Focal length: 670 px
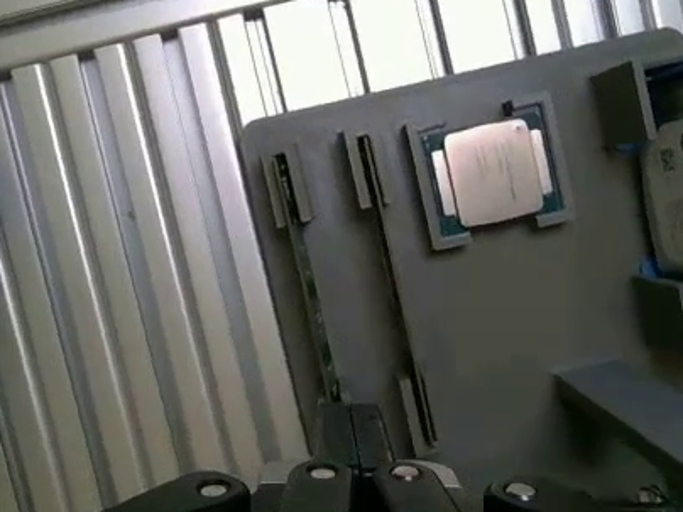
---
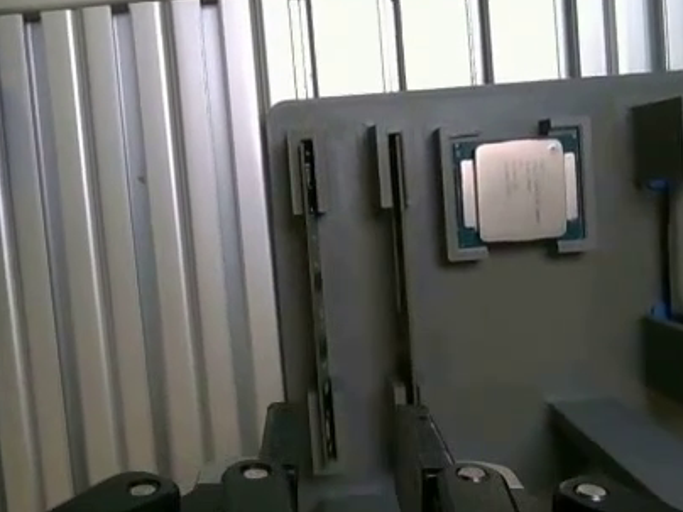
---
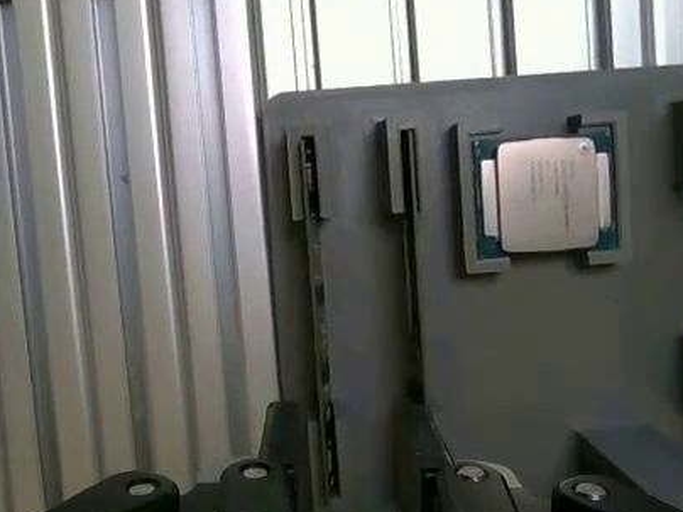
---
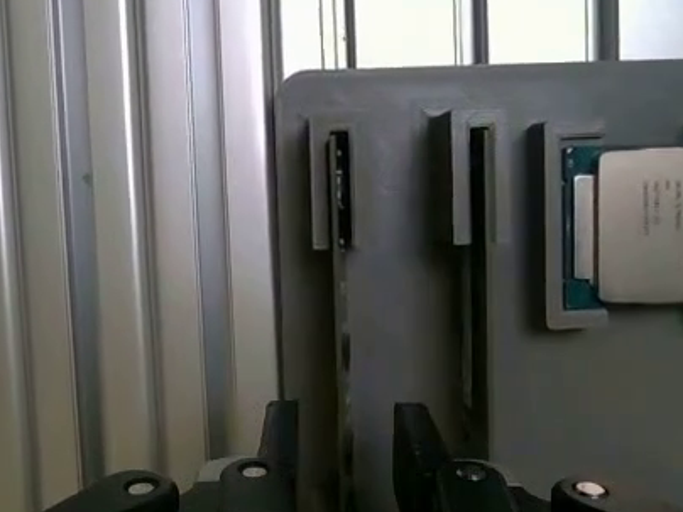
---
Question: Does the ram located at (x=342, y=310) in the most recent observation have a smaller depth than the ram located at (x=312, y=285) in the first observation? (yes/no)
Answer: Yes

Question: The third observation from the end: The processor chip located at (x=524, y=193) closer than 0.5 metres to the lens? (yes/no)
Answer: Yes

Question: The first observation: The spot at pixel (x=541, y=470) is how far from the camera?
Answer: 0.319 metres

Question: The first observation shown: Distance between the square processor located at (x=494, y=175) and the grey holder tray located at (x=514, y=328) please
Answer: 0.073 metres

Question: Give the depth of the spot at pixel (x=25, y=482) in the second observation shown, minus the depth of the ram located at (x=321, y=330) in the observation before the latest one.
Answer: 0.047 metres

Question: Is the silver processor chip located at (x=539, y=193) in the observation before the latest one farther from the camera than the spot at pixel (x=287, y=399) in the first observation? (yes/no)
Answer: No

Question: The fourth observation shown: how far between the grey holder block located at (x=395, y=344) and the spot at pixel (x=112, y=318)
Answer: 0.087 metres

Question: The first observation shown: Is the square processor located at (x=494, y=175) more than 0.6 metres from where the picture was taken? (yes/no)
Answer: No

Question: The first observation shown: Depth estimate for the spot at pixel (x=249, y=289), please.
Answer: 0.313 metres

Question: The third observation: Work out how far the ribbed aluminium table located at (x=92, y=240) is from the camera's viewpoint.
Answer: 0.268 metres

